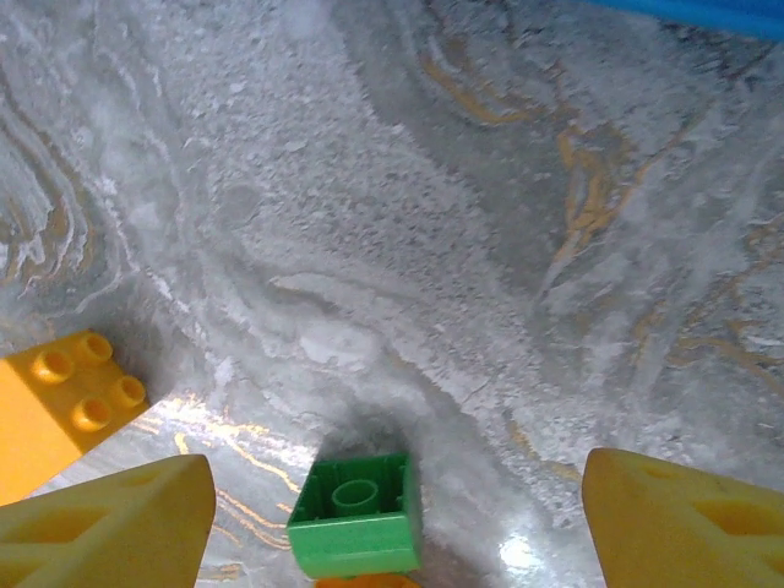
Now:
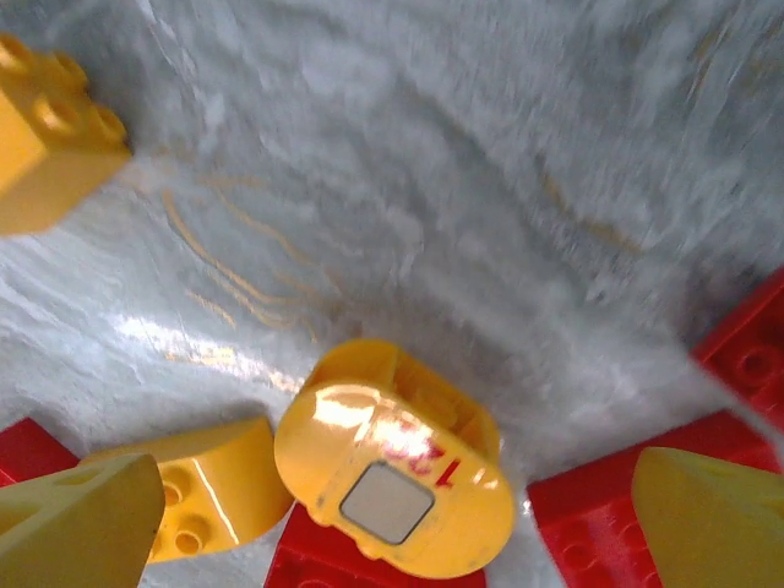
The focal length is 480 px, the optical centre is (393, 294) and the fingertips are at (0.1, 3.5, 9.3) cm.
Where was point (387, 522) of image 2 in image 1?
out of view
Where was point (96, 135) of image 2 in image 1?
[121, 411]
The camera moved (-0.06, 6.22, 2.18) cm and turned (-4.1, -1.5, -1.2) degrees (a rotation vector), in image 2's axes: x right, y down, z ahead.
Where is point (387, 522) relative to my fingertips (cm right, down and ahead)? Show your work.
Match in image 1: out of view, so can't triangulate
Depth by eye ≈ 11.8 cm
Right of the camera = (x - centre x) · depth / focal length = (387 - 393) · 11.8 / 480 = -0.1 cm
Down from the camera = (y - centre y) · depth / focal length = (522 - 294) · 11.8 / 480 = 5.6 cm
Offset = (right, down, depth) - fingertips = (-0.1, 5.6, 11.8) - (0.1, 3.5, 9.3) = (-0.2, 2.1, 2.5) cm
Between the fingers? no
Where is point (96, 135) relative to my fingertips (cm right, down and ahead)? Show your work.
Match in image 1: (121, 411)
Lens distortion: small
Corrected for the turn = (121, 411) rotated by (4.1, 1.5, 1.2) degrees = (139, 368)
Parallax in y = 368 - 135 = 233 px
Pixels from centre = 368 - 294 = 74 px
Depth = (focal length · move down - pixels from centre · move ahead) / parallax = (480 · 6.22 - 74 · 2.18) / 233 = (2985.6 - 161.32) / 233 = 2824.28 / 233 = 12.1 cm
Right of the camera = (x - centre x) · depth / focal length = (96 - 393) · 12.1 / 480 = -7.5 cm
Down from the camera = (y - centre y) · depth / focal length = (135 - 294) · 12.1 / 480 = -4.0 cm
Offset = (right, down, depth) - fingertips = (-7.5, -4.0, 12.1) - (0.1, 3.5, 9.3) = (-7.6, -7.5, 2.8) cm
Between the fingers? no
